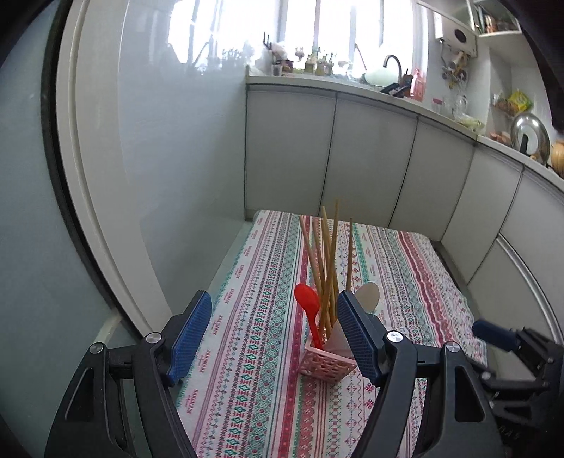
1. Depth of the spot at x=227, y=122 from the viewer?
about 72.5 cm
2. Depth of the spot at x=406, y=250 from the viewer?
about 57.0 cm
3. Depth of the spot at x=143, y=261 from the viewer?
about 24.4 cm
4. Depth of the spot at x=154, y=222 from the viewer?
about 43.9 cm
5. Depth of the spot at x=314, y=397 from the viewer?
about 25.6 cm
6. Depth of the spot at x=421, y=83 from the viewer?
about 98.4 cm
